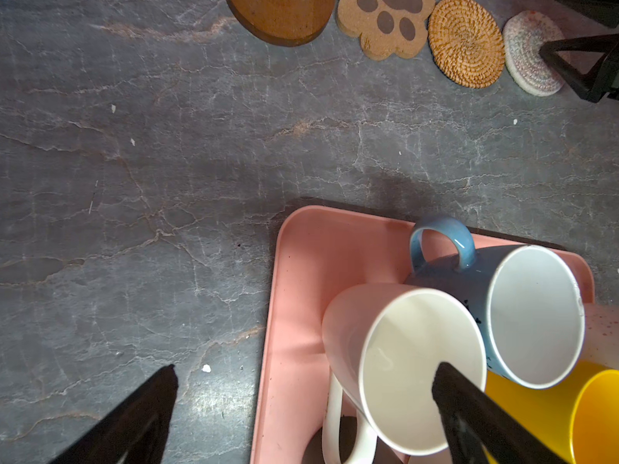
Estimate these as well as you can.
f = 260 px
* **d(the surface at x=564, y=424, the surface at x=191, y=272):** 28.3 centimeters.
* **deeper object, the surface at x=486, y=391 vs the surface at x=41, y=218:** The surface at x=486, y=391.
* **the surface at x=593, y=216 depth value:** 34.6 centimeters.
* **distance from camera to the surface at x=469, y=315:** 15.4 centimeters.
* **the surface at x=191, y=272 distance from viewpoint:** 21.5 centimeters.
* **the surface at x=564, y=424 observed depth:** 17.6 centimeters.
* **the surface at x=504, y=355 z-depth:** 19.6 centimeters.
